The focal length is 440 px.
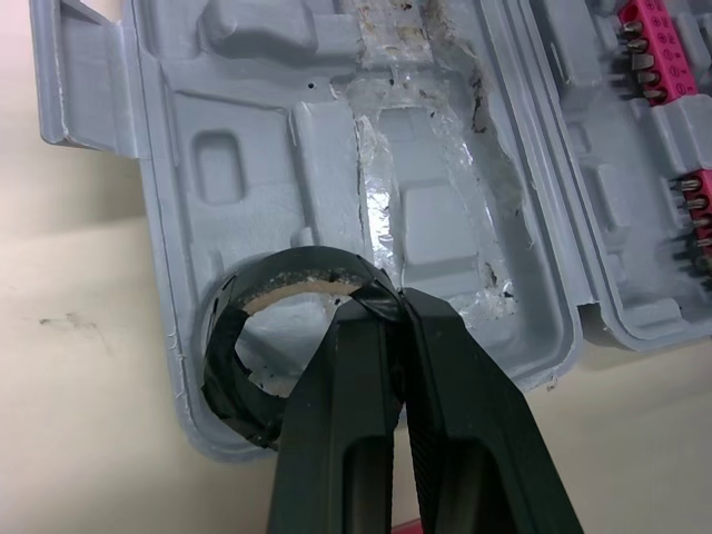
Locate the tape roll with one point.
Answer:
(227, 374)

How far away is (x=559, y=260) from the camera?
14.3 centimetres

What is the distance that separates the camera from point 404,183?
0.491ft

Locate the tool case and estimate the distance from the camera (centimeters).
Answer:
(444, 223), 15.0 centimeters

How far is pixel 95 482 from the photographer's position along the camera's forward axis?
12.1 cm

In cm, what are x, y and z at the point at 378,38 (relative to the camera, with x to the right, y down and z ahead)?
(0.9, -8.3, 15.7)

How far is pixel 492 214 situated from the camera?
15.4 centimetres

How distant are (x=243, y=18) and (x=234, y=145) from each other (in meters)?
0.041

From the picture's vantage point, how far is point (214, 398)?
0.081 m

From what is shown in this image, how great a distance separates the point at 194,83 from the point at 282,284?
0.092 meters

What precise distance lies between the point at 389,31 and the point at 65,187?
0.399 ft

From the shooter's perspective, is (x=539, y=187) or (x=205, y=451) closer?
(x=205, y=451)

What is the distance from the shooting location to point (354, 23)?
0.493 feet

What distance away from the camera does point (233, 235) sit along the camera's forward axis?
0.432ft

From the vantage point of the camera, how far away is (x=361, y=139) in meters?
0.148

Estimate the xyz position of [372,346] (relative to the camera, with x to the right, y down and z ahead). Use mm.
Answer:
(3, 13, 72)

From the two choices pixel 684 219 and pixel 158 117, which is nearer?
pixel 158 117

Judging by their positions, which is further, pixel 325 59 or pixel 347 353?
pixel 325 59

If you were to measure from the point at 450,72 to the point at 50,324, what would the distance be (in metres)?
0.156
